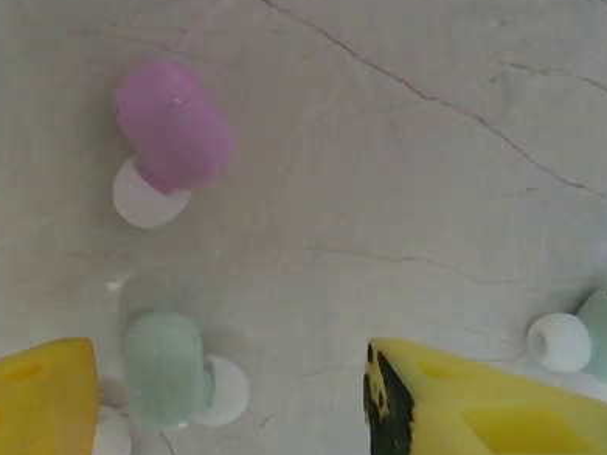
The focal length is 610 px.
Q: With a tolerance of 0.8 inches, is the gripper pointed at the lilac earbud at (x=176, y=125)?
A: Nope
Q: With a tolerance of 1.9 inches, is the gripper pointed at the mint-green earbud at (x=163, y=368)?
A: Yep
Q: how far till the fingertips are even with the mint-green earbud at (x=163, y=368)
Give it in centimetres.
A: Ignoring sideways offset, the mint-green earbud at (x=163, y=368) is ahead of the fingertips along the approach axis by 1.6 centimetres.
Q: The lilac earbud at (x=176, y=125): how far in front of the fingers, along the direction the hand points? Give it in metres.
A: Along where the gripper points, the separation between its tips and the lilac earbud at (x=176, y=125) is 0.015 metres.
